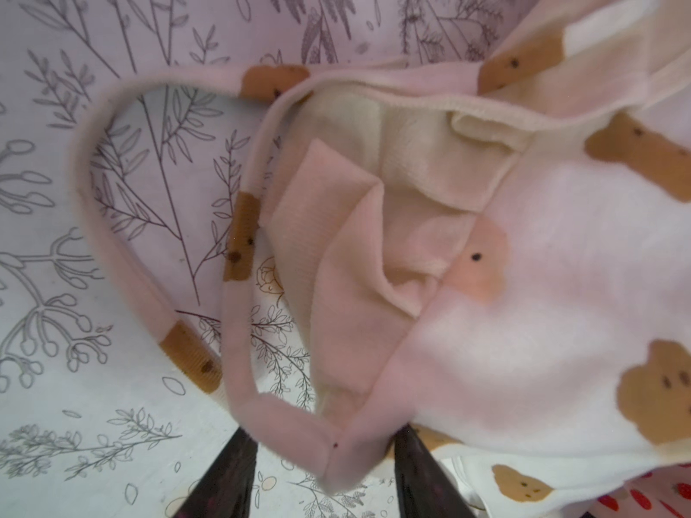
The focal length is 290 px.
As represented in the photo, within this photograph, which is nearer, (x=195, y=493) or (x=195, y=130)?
(x=195, y=493)

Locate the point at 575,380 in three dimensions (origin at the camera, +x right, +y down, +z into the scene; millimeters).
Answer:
(66, 33, 86)

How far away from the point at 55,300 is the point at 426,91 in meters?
0.135

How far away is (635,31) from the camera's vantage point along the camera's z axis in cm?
9.7

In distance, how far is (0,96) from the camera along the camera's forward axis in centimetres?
6.9

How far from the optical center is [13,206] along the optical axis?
74 mm

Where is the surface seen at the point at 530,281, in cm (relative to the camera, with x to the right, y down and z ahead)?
(5.4, 0.6, 8.7)

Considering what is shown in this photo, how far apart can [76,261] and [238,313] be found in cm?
5.2

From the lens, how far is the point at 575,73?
101 mm

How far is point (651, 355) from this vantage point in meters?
0.088

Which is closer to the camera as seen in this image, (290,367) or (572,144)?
(572,144)

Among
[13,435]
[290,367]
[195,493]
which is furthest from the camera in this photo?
[290,367]

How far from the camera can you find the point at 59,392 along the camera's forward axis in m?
0.089

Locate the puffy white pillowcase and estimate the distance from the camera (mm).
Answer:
(553,292), 87 mm

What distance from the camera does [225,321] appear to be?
0.106 meters

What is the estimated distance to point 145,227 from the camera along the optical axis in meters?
0.092

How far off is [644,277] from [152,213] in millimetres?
152

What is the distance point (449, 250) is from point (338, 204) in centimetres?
3.9
